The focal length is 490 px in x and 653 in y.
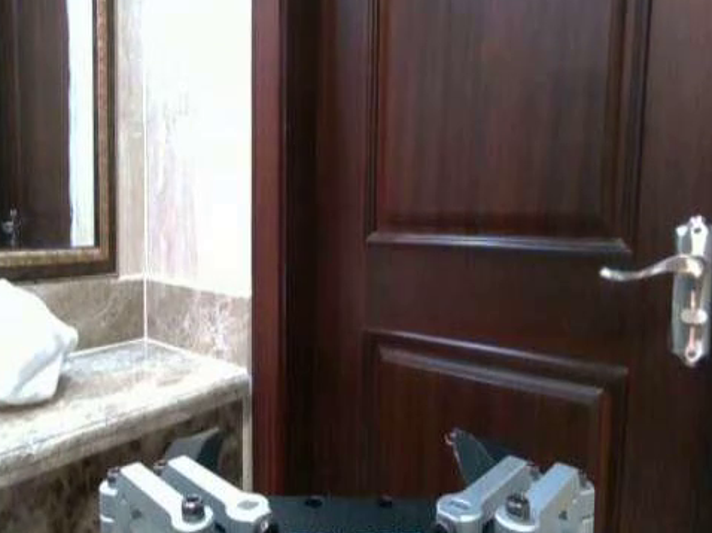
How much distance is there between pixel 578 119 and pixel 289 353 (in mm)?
579

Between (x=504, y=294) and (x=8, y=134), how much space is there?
1827 mm

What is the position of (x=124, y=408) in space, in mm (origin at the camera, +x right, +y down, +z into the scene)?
(-376, 173, 758)

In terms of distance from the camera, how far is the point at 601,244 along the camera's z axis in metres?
0.73

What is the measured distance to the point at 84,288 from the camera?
1022 millimetres

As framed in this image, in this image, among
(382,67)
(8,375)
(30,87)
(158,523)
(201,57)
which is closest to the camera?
(158,523)

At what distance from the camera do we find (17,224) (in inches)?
67.30

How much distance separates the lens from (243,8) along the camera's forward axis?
3.211 ft

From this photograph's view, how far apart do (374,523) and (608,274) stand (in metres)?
0.65

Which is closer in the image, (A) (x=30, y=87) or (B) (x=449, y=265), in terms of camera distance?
(B) (x=449, y=265)

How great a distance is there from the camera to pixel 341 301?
0.98 m

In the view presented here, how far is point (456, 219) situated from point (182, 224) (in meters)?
0.61

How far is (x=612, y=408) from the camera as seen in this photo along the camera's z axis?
28.76 inches

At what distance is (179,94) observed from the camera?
3.569ft

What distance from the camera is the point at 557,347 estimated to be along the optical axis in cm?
77.0

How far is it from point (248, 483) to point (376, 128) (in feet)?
1.97

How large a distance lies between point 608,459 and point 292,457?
55.5 centimetres

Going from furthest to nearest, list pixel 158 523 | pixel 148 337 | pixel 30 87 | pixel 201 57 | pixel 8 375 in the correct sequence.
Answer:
1. pixel 30 87
2. pixel 148 337
3. pixel 201 57
4. pixel 8 375
5. pixel 158 523

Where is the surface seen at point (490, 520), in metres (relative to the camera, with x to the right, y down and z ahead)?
(0.037, 0.053, 0.138)

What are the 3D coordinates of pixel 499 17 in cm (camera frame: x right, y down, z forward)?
(22.5, -29.5, 79.9)

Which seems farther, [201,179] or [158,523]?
[201,179]

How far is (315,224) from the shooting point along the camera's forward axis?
39.23 inches

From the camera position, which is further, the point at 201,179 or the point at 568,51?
the point at 201,179
